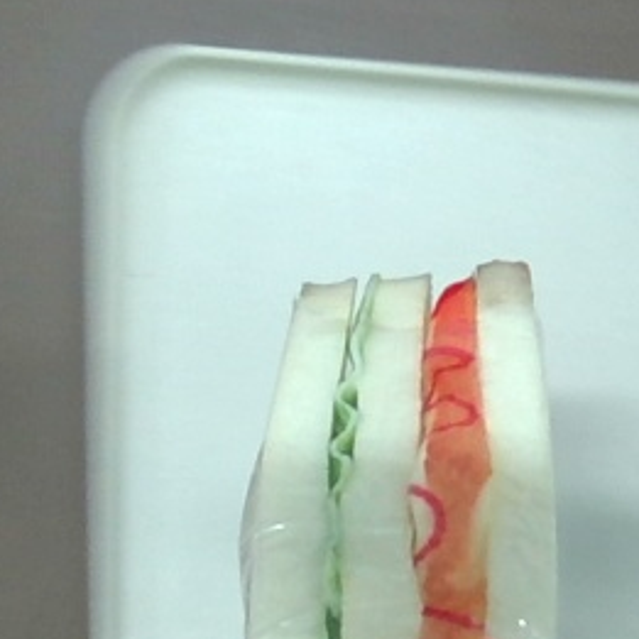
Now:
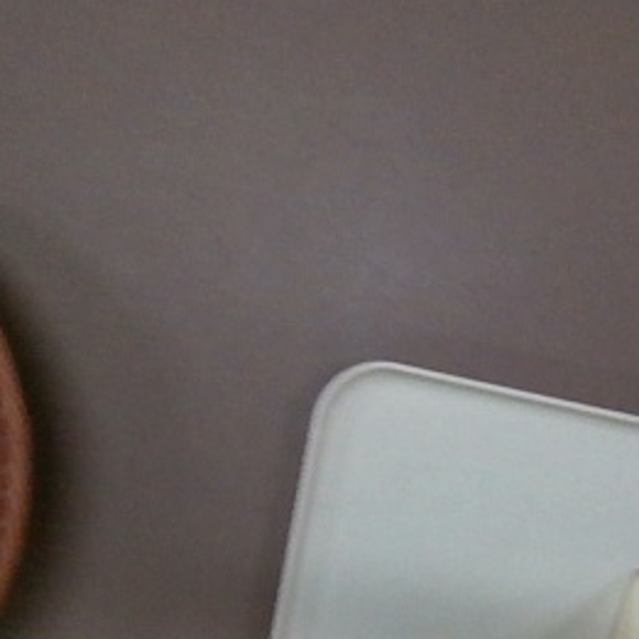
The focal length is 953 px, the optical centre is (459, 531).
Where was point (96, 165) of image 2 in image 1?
out of view
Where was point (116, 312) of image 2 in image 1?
out of view
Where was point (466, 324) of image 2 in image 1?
out of view
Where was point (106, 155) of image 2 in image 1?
out of view
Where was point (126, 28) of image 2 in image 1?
out of view
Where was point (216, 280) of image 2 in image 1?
out of view
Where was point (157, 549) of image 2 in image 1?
out of view
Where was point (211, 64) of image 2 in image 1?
out of view
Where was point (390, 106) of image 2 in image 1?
out of view
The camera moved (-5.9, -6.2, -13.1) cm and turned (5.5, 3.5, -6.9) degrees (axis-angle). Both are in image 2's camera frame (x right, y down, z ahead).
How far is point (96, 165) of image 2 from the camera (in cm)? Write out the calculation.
Same point in image 1: out of view, so can't triangulate
Depth by eye ≈ 45.0 cm
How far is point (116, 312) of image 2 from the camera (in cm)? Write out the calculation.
Same point in image 1: out of view, so can't triangulate
Depth by eye ≈ 45.9 cm
